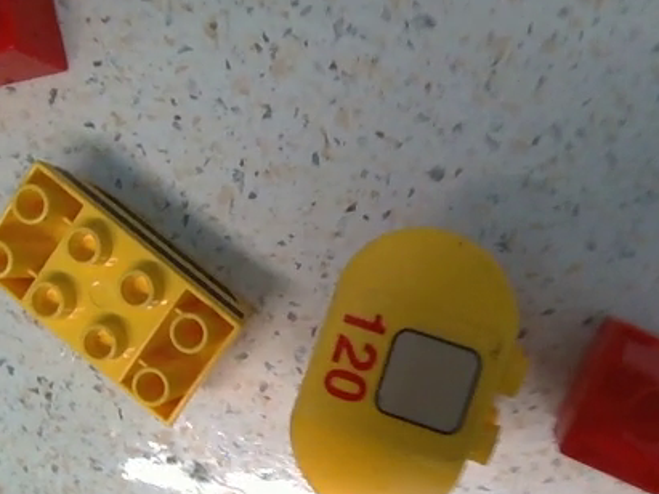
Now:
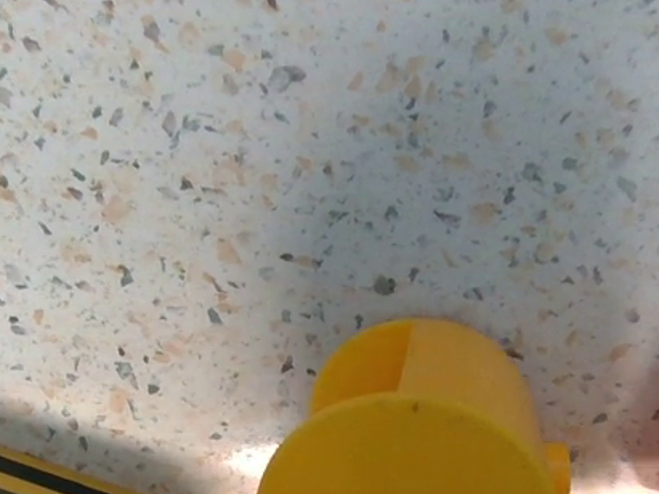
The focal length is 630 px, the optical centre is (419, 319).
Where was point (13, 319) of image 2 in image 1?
[177, 117]
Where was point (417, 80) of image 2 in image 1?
[503, 50]
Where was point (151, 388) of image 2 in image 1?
[251, 195]
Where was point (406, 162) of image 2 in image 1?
[479, 98]
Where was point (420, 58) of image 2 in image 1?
[510, 37]
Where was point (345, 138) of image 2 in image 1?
[446, 71]
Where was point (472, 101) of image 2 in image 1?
[532, 73]
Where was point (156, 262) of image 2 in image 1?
[292, 109]
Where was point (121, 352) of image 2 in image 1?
[241, 163]
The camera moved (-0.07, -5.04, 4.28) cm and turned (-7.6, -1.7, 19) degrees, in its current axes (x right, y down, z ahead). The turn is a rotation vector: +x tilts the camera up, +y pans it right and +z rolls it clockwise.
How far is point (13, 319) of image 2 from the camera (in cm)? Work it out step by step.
Same point in image 1: (177, 117)
Lens distortion: small
Without the rotation = (177, 117) rotated by (7.6, 1.7, -19) degrees = (120, 117)
Parallax in y = 117 − 319 = -202 px
Pixels from centre = 117 − 319 = -202 px
Depth = (focal length × move down − pixels from centre × move ahead) / parallax = (630 × (-5.04) − (-202) × 4.28) / (-202) = (-3175.2 − (-864.56)) / (-202) = -2310.64 / (-202) = 11.4 cm
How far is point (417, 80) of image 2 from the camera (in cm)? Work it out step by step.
Same point in image 1: (503, 50)
Lens distortion: small
Without the rotation = (503, 50) rotated by (7.6, 1.7, -19) degrees = (415, -72)
Parallax in y = -72 − 80 = -152 px
Pixels from centre = -72 − 319 = -391 px
Depth = (focal length × move down − pixels from centre × move ahead) / parallax = (630 × (-5.04) − (-391) × 4.28) / (-152) = (-3175.2 − (-1673.48)) / (-152) = -1501.72 / (-152) = 9.9 cm
